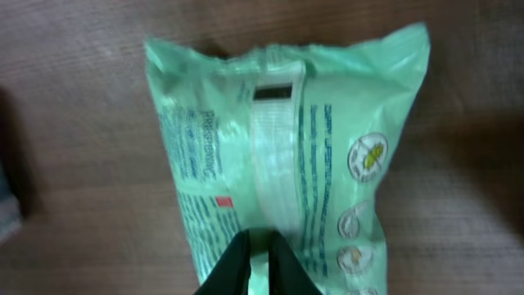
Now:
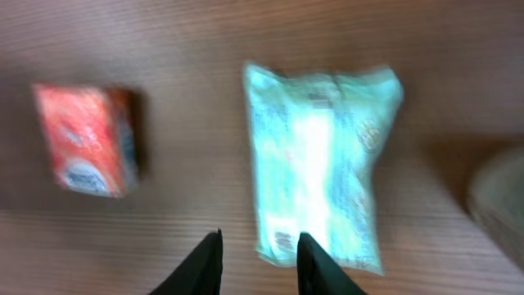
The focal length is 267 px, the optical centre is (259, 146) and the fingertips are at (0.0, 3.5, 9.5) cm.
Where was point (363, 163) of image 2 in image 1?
[353, 200]
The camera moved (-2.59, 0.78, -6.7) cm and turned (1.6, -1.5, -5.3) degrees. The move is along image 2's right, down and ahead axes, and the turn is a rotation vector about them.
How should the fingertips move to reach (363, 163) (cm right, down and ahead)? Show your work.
Match in image 1: (353, 200)
Lens distortion: small
Without the rotation = (353, 200) rotated by (-1.6, 1.5, 5.3) degrees = (356, 217)
Shift in y = 217 - 163 = 54 px
Pixels from centre = 217 - 146 = 71 px
Depth = (focal length * move down - pixels from centre * move ahead) / shift = (267 * 0.78 - 71 * (-6.7)) / 54 = (208.26 - (-475.7)) / 54 = 683.96 / 54 = 12.7 cm
Right of the camera = (x - centre x) * depth / focal length = (363 - 259) * 12.7 / 267 = 4.9 cm
Down from the camera = (y - centre y) * depth / focal length = (163 - 146) * 12.7 / 267 = 0.8 cm
Offset = (right, down, depth) - fingertips = (4.9, 0.8, 12.7) - (0.0, 3.5, 9.5) = (4.9, -2.7, 3.2) cm
Would the fingertips close on that exact spot? no
